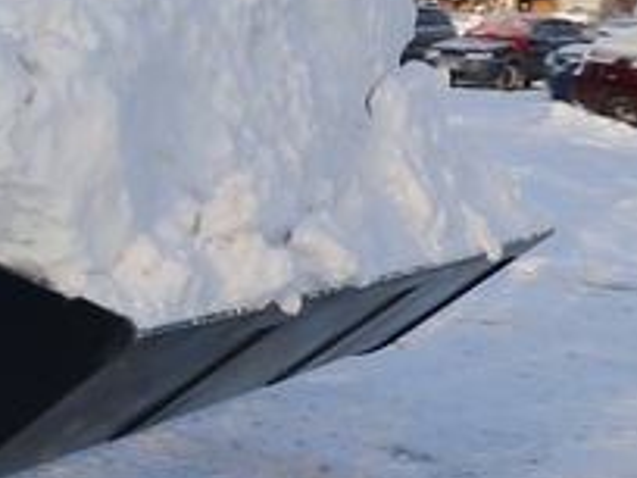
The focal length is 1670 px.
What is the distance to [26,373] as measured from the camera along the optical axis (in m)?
2.66

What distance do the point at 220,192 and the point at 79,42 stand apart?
369mm

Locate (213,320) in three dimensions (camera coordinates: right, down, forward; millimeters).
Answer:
(-174, 135, 2789)

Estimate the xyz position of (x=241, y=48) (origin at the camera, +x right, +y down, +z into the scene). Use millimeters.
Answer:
(-142, -355, 3122)

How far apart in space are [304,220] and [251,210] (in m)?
0.19

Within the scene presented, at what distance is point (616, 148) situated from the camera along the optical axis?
1521 centimetres

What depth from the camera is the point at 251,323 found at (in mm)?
2922

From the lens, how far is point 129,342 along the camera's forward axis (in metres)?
2.62

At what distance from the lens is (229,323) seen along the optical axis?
284 centimetres

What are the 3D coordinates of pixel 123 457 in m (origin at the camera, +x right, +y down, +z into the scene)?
(-0.57, 0.64, 4.87)

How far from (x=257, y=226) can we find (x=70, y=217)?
1.39ft

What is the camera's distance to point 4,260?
2.65 metres

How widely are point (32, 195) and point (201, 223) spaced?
0.36 meters

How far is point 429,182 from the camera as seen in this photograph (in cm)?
353

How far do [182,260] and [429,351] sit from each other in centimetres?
403

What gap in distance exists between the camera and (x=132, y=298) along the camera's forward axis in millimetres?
2656

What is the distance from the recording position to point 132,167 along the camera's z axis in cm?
278

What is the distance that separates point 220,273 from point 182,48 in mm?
425
